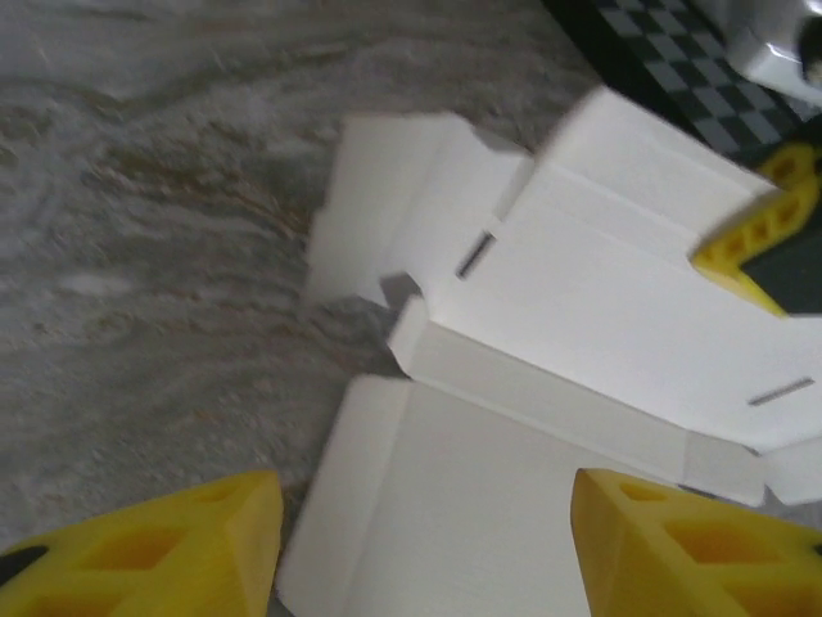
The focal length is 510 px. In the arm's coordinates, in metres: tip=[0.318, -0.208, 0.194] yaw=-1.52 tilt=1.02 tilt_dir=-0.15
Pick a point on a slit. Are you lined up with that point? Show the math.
Slit: pixel (486, 241)
Where the gripper would land if lowered straight down: (309, 568)
Error right in the image: about 0.057 m
Error up in the image: about 0.136 m
Image right, in the arm's axes = (cos(yaw), sin(yaw)) = (cos(-1.52), sin(-1.52)) = (0.051, -0.999)
Image up, in the arm's axes = (-sin(yaw), cos(yaw)) = (0.999, 0.051)
Move = error right * image right + error up * image up = 0.057 * (0.051, -0.999) + 0.136 * (0.999, 0.051) = (0.139, -0.050) m
Goal = tip + move = (0.318, -0.208) + (0.139, -0.050) = (0.457, -0.258) m
Length of the move = sqrt(0.139^2 + (-0.050)^2) = 0.148 m
Lined up (within 0.02 m)? 0.148 >= 0.02, so no
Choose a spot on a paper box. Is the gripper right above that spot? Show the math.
Paper box: pixel (563, 343)
Where the gripper would land if lowered straight down: (309, 568)
Error right in the image: about 0.128 m
Error up in the image: about 0.119 m
Image right, in the arm's axes = (cos(yaw), sin(yaw)) = (cos(-1.52), sin(-1.52)) = (0.051, -0.999)
Image up, in the arm's axes = (-sin(yaw), cos(yaw)) = (0.999, 0.051)
Move = error right * image right + error up * image up = 0.128 * (0.051, -0.999) + 0.119 * (0.999, 0.051) = (0.125, -0.122) m
Goal = tip + move = (0.318, -0.208) + (0.125, -0.122) = (0.443, -0.330) m
Length of the move = sqrt(0.125^2 + (-0.122)^2) = 0.175 m
Lined up (within 0.02 m)? 0.175 >= 0.02, so no
